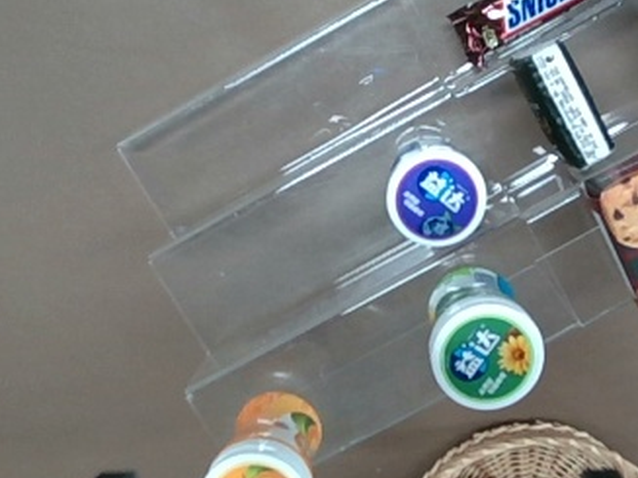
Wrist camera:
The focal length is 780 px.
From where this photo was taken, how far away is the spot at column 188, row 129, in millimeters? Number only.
582

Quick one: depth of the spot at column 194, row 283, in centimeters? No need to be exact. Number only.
61

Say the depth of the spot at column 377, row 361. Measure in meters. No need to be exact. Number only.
0.52

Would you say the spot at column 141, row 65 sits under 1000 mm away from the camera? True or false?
true

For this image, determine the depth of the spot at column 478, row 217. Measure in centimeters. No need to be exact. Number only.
39

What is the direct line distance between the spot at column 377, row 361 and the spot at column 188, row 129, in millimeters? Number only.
220

